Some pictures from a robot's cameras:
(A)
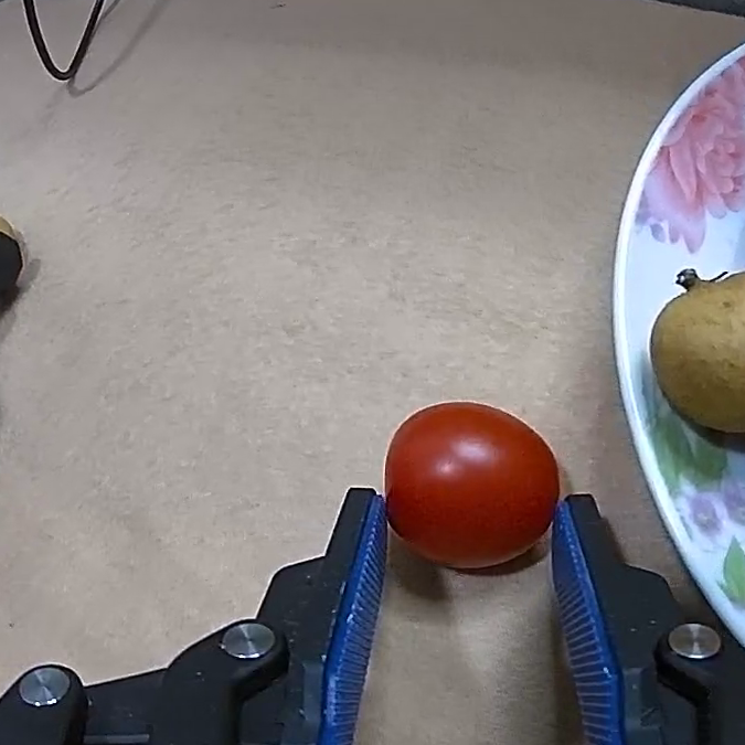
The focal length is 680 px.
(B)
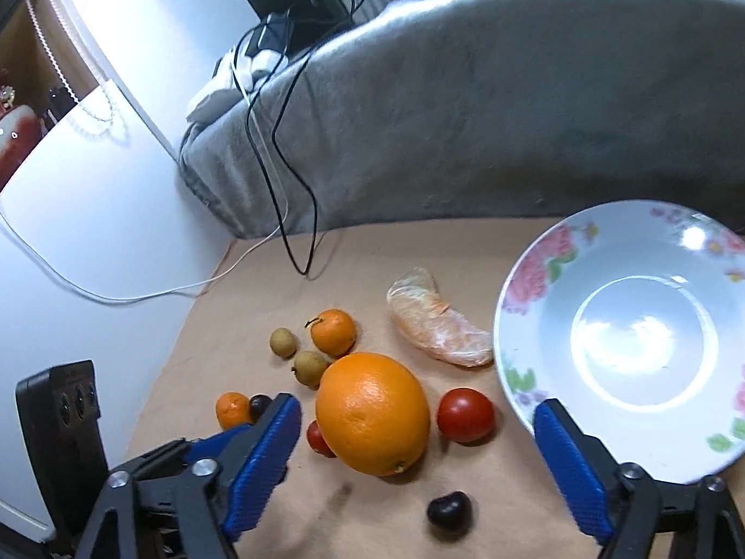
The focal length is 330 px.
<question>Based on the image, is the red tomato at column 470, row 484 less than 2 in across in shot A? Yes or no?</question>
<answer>Yes</answer>
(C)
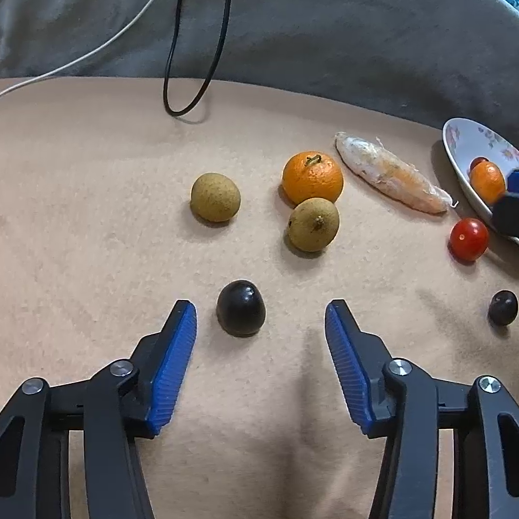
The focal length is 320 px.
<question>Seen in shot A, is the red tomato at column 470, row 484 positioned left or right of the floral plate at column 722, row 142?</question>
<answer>Left</answer>
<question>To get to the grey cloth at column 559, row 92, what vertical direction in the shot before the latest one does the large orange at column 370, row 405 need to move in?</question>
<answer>Up</answer>
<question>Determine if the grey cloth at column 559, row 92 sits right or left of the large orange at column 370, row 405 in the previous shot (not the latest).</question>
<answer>Right</answer>
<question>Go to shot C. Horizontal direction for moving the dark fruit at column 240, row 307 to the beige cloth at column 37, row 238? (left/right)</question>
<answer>Left</answer>
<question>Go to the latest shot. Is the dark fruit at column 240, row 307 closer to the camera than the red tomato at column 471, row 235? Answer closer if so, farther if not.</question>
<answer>Closer</answer>
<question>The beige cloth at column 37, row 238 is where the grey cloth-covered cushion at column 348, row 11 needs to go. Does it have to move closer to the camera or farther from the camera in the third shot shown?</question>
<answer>Closer</answer>
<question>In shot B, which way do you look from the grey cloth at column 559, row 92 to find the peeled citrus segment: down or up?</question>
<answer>Down</answer>
